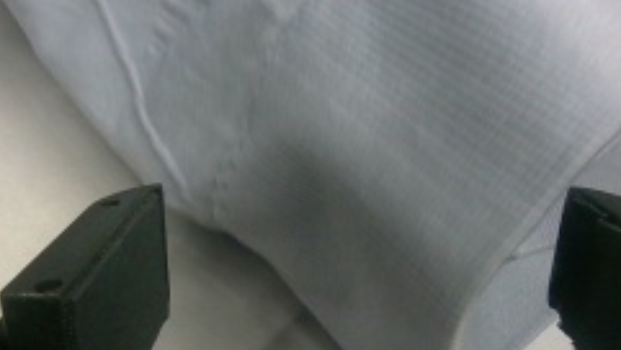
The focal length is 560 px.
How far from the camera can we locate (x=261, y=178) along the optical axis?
10.3 centimetres

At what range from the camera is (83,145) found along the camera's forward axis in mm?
162

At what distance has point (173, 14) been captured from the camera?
12.0cm

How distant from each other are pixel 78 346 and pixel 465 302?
0.179 ft

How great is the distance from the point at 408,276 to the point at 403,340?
0.013 meters

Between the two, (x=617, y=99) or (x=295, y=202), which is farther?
(x=295, y=202)

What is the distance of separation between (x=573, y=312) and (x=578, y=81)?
3.8cm

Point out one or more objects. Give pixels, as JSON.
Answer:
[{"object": "cloth", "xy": [369, 88]}]

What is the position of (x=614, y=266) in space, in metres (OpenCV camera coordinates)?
(0.044, 0.013, 0.080)

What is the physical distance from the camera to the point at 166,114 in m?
0.121

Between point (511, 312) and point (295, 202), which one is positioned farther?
point (511, 312)

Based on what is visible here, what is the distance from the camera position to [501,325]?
5.88 inches

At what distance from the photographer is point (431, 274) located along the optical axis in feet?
0.282

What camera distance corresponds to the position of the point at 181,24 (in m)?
0.120

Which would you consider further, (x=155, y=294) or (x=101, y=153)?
(x=101, y=153)

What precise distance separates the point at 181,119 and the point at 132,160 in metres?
0.022

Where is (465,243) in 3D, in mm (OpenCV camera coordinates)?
(23, 10, 83)

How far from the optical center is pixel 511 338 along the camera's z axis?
148 millimetres
